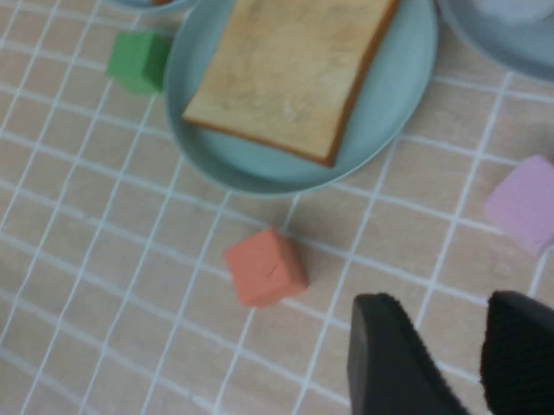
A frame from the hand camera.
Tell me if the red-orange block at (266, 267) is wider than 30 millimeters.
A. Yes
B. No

A

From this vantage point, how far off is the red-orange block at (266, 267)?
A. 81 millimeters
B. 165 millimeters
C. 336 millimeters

C

